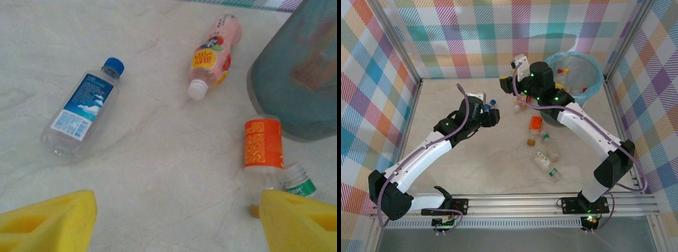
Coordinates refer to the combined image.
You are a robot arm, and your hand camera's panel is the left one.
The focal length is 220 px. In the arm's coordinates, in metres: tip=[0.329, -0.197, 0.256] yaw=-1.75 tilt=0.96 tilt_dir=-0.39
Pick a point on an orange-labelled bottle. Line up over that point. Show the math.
Orange-labelled bottle: at (263, 144)
Going straight down, the gripper lands at: (127, 221)
Offset right in the picture ≈ 0.189 m
Offset up in the picture ≈ 0.104 m
Picture right, in the arm's axes = (cos(yaw), sin(yaw)) = (cos(-1.75), sin(-1.75)) = (-0.178, -0.984)
Picture up, in the arm's axes = (-sin(yaw), cos(yaw)) = (0.984, -0.178)
Move = offset right * picture right + offset up * picture up = 0.189 * (-0.178, -0.984) + 0.104 * (0.984, -0.178) = (0.069, -0.204) m
Target = tip + move = (0.329, -0.197) + (0.069, -0.204) = (0.398, -0.401) m
Distance to move = sqrt(0.069^2 + (-0.204)^2) = 0.215 m
Lined up before the move (within 0.02 m)? 0.215 >= 0.02, so no
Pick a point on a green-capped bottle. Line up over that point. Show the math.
Green-capped bottle: at (298, 179)
Going straight down, the gripper lands at: (127, 221)
Offset right in the picture ≈ 0.252 m
Offset up in the picture ≈ 0.057 m
Picture right, in the arm's axes = (cos(yaw), sin(yaw)) = (cos(-1.75), sin(-1.75)) = (-0.178, -0.984)
Picture up, in the arm's axes = (-sin(yaw), cos(yaw)) = (0.984, -0.178)
Move = offset right * picture right + offset up * picture up = 0.252 * (-0.178, -0.984) + 0.057 * (0.984, -0.178) = (0.011, -0.258) m
Target = tip + move = (0.329, -0.197) + (0.011, -0.258) = (0.340, -0.455) m
Distance to move = sqrt(0.011^2 + (-0.258)^2) = 0.258 m
Lined up before the move (within 0.02 m)? 0.258 >= 0.02, so no
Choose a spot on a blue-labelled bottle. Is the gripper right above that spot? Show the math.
Blue-labelled bottle: at (84, 115)
Going straight down, the gripper lands at: (127, 221)
Offset right in the picture ≈ -0.070 m
Offset up in the picture ≈ 0.122 m
Picture right, in the arm's axes = (cos(yaw), sin(yaw)) = (cos(-1.75), sin(-1.75)) = (-0.178, -0.984)
Picture up, in the arm's axes = (-sin(yaw), cos(yaw)) = (0.984, -0.178)
Move = offset right * picture right + offset up * picture up = -0.070 * (-0.178, -0.984) + 0.122 * (0.984, -0.178) = (0.133, 0.047) m
Target = tip + move = (0.329, -0.197) + (0.133, 0.047) = (0.462, -0.150) m
Distance to move = sqrt(0.133^2 + 0.047^2) = 0.141 m
Lined up (within 0.02 m)? 0.141 >= 0.02, so no
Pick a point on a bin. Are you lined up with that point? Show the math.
Bin: at (308, 67)
Going straight down, the gripper lands at: (127, 221)
Offset right in the picture ≈ 0.220 m
Offset up in the picture ≈ 0.191 m
Picture right, in the arm's axes = (cos(yaw), sin(yaw)) = (cos(-1.75), sin(-1.75)) = (-0.178, -0.984)
Picture up, in the arm's axes = (-sin(yaw), cos(yaw)) = (0.984, -0.178)
Move = offset right * picture right + offset up * picture up = 0.220 * (-0.178, -0.984) + 0.191 * (0.984, -0.178) = (0.149, -0.250) m
Target = tip + move = (0.329, -0.197) + (0.149, -0.250) = (0.478, -0.447) m
Distance to move = sqrt(0.149^2 + (-0.250)^2) = 0.291 m
Lined up (within 0.02 m)? 0.291 >= 0.02, so no
